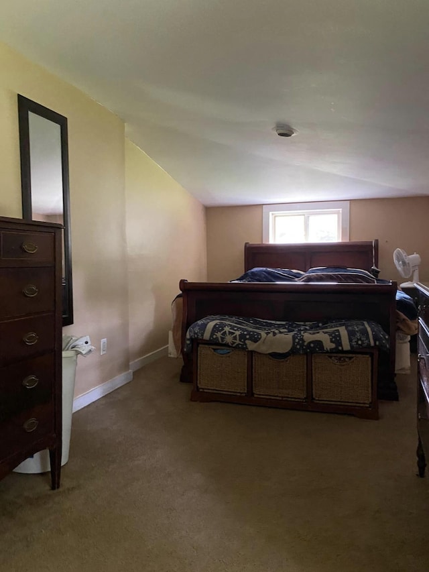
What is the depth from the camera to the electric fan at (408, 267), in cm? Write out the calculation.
Edges: (401, 249), (401, 286)
Physical size parallel to the image plane ≈ 37.7 cm
Size in pixels = 286 - 249 = 37 px
Focal length ≈ 400 px
Distance from the camera = focal length * physical size / size in pixels = 400 * 37.7 / 37 = 407.6 cm
